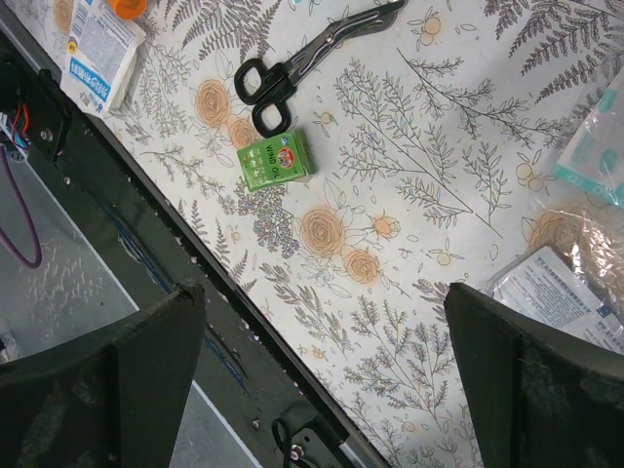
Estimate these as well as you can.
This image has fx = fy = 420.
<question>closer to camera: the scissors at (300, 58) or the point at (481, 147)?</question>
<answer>The closer one is the point at (481, 147).</answer>
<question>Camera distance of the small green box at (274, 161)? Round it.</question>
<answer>32 cm, roughly.</answer>
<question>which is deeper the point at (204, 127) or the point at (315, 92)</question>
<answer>It would be the point at (204, 127).</answer>
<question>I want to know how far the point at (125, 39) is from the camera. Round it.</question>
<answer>Somewhere near 38 cm.</answer>
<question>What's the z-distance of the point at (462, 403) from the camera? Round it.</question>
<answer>Around 31 cm.</answer>
